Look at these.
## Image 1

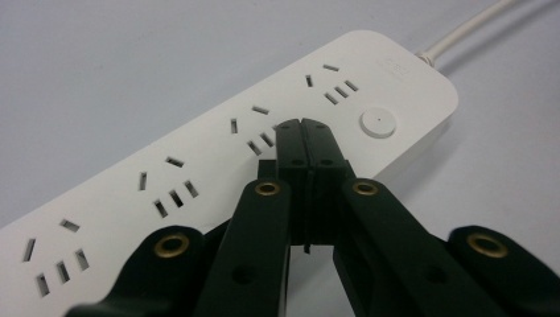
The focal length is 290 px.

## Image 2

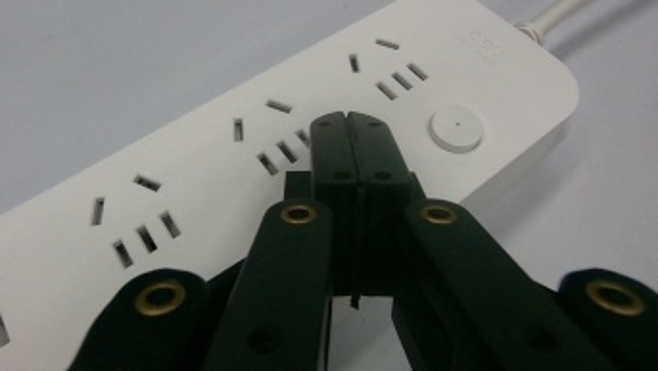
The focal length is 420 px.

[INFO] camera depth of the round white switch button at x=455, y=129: 11.5 centimetres.
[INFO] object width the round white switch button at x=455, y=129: 1.5 centimetres.
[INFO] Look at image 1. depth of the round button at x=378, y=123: 12.0 centimetres.
